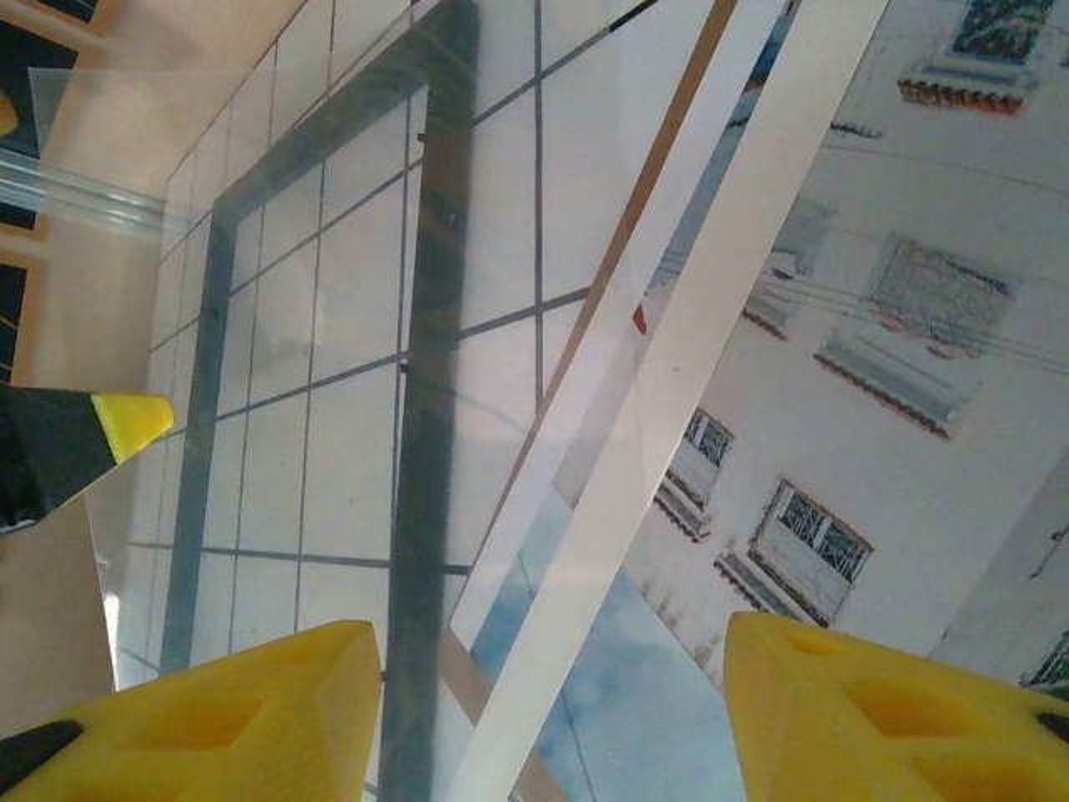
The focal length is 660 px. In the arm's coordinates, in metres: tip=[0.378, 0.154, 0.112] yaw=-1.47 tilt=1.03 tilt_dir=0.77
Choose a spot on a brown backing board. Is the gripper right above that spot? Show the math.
Brown backing board: pixel (640, 192)
Spot straight below the gripper: (841, 620)
Gap right in the image ≈ -0.045 m
Gap up in the image ≈ 0.136 m
Image right, in the arm's axes = (cos(yaw), sin(yaw)) = (cos(-1.47), sin(-1.47)) = (0.101, -0.995)
Image up, in the arm's axes = (-sin(yaw), cos(yaw)) = (0.995, 0.101)
Move = gap right * image right + gap up * image up = -0.045 * (0.101, -0.995) + 0.136 * (0.995, 0.101) = (0.131, 0.059) m
Goal = tip + move = (0.378, 0.154) + (0.131, 0.059) = (0.509, 0.213) m
Distance to move = sqrt(0.131^2 + 0.059^2) = 0.144 m
Lined up (within 0.02 m)? 0.144 >= 0.02, so no
